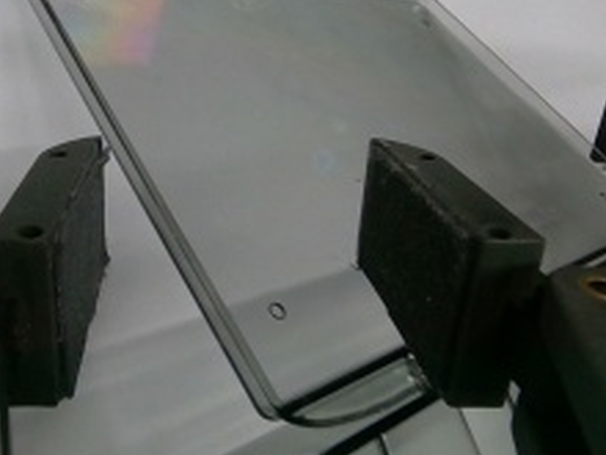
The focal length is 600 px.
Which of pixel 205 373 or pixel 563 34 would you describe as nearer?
pixel 205 373

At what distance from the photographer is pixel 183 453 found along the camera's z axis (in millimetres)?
119

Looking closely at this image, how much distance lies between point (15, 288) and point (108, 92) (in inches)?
2.70

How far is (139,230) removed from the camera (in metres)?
0.13

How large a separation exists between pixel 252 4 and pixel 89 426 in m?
0.13

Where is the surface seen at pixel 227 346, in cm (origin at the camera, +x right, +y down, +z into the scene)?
(-1.1, 1.8, 8.9)

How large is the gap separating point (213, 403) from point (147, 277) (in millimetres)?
30

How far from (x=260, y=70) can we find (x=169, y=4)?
0.03m

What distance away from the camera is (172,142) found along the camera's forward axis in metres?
0.14

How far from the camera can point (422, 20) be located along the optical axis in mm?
250

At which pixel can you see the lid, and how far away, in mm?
(301,92), 183 mm

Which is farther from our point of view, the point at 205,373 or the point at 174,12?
the point at 174,12

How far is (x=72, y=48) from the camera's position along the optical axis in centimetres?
11.9

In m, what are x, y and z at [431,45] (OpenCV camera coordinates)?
(0.049, -0.072, 0.242)

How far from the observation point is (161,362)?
0.402 ft

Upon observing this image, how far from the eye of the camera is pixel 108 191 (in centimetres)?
12.5

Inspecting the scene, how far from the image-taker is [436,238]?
84 mm

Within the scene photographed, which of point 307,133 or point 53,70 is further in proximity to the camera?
point 307,133
